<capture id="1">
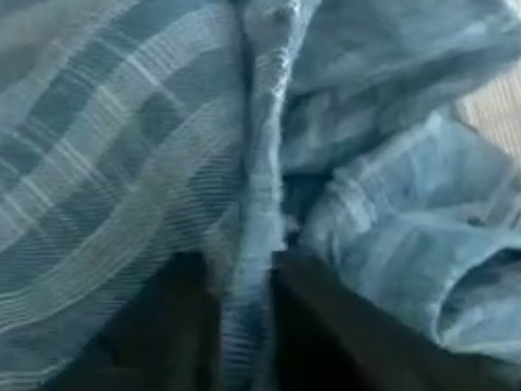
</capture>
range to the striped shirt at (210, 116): 3.9 in
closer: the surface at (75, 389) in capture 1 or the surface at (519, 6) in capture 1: The surface at (75, 389) in capture 1
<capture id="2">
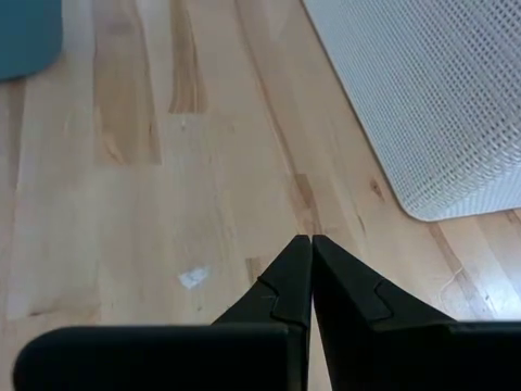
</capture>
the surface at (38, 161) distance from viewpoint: 9.4 in
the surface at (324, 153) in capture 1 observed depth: 4.8 in
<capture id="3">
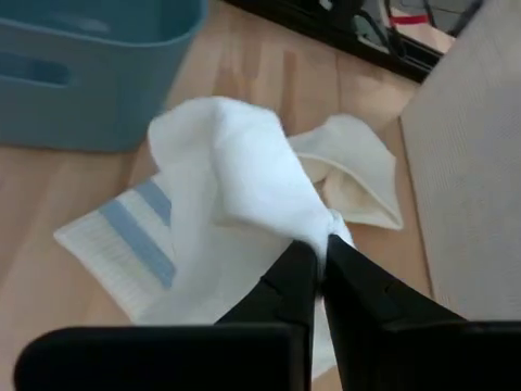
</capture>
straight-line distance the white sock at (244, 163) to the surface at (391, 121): 13.4 in
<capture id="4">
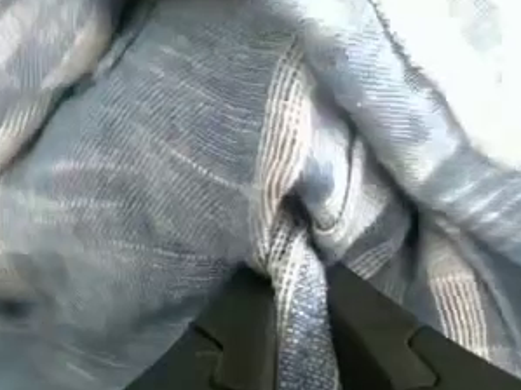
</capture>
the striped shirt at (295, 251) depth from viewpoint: 3.6 in
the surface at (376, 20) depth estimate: 3.7 in
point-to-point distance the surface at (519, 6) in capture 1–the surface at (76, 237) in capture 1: 13.7 in
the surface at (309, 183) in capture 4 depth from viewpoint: 3.7 in
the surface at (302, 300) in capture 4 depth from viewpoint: 3.4 in
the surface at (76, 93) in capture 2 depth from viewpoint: 10.8 in
